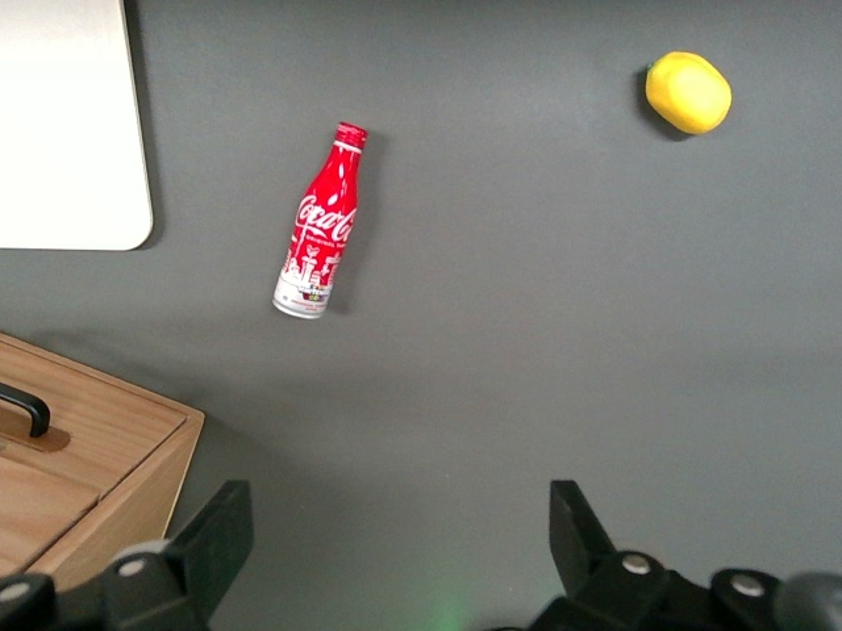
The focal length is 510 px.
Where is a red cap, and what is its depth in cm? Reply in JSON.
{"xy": [349, 134], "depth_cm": 45.9}
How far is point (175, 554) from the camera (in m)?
0.106
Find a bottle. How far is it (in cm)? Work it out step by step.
Pixel: (329, 204)
Edges: (296, 316), (351, 125)
Size in the image = sqrt((351 - 296)^2 + (316 - 125)^2) = 199 px
Actual size ≈ 18.7 cm
Depth = focal length * actual size / size in the image = 510 * 18.7 / 199 = 47.9 cm
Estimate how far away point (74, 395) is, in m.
0.506
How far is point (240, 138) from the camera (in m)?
0.493
